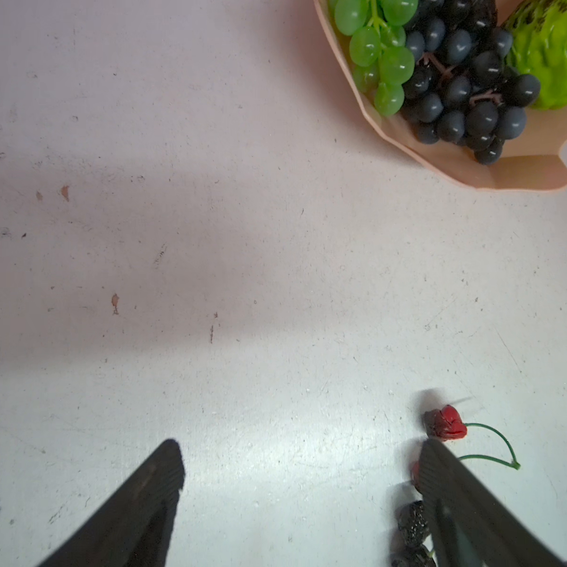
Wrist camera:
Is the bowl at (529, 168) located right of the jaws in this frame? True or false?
True.

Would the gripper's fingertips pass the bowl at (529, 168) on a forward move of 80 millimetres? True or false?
False.

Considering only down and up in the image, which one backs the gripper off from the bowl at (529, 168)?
down

